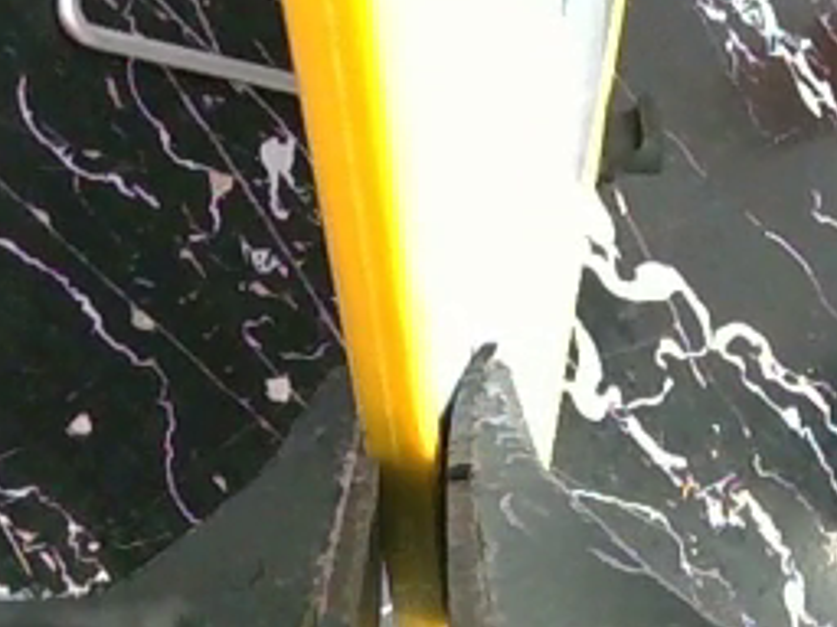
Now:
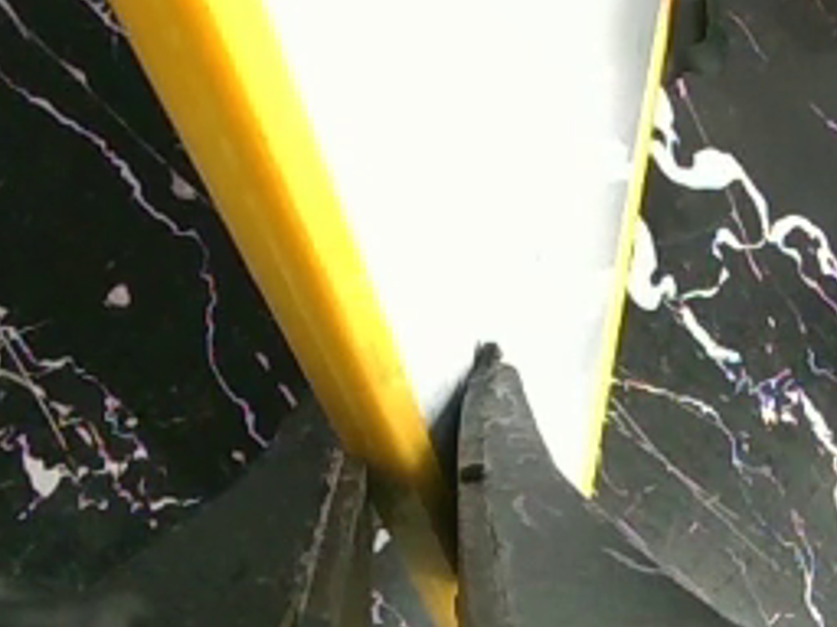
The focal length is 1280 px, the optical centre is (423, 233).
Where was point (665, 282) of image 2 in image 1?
[610, 392]
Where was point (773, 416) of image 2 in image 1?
[720, 519]
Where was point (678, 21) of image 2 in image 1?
[612, 128]
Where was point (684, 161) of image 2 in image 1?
[626, 275]
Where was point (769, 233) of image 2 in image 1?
[712, 341]
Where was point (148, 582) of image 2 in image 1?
on the gripper
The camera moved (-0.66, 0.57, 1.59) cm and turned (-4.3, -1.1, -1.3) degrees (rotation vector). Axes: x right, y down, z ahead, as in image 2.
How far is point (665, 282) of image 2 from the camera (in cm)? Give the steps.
In image 1: (610, 392)
Lens distortion: small
With the camera's turn undone = (610, 392) rotated by (4.3, 1.1, 1.3) degrees = (631, 300)
Shift in x = 631 - 665 = -34 px
Pixels from centre = 631 - 423 = 208 px
Depth = (focal length * move right - pixels from centre * move ahead) / shift = (1280 * (-0.66) - 208 * 1.59) / (-34) = (-844.8 - 330.72) / (-34) = -1175.52 / (-34) = 34.6 cm
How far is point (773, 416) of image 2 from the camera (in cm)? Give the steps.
In image 1: (720, 519)
Lens distortion: small
With the camera's turn undone = (720, 519) rotated by (4.3, 1.1, 1.3) degrees = (736, 428)
Shift in x = 736 - 773 = -37 px
Pixels from centre = 736 - 423 = 313 px
Depth = (focal length * move right - pixels from centre * move ahead) / shift = (1280 * (-0.66) - 313 * 1.59) / (-37) = (-844.8 - 497.67) / (-37) = -1342.47 / (-37) = 36.3 cm
